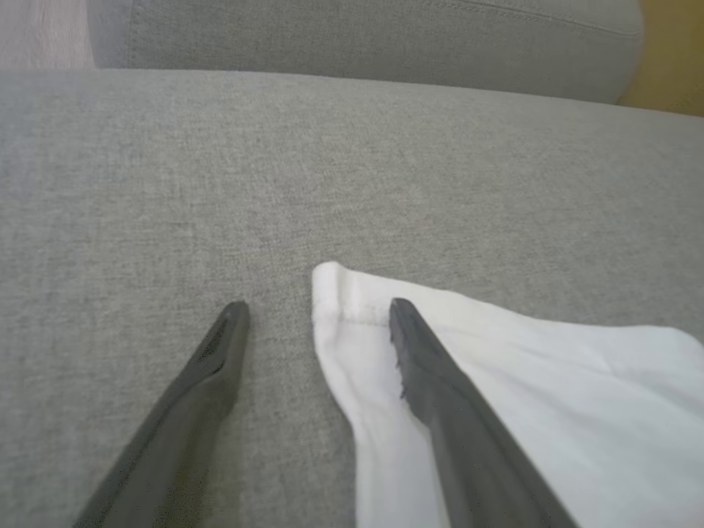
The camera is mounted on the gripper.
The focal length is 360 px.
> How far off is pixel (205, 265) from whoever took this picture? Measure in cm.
about 9.3 cm
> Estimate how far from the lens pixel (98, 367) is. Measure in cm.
about 7.3 cm
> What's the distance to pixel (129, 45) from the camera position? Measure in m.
about 0.237 m
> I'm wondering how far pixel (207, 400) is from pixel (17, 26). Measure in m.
about 0.825 m
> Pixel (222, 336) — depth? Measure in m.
about 0.081 m
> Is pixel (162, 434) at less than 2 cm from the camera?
no
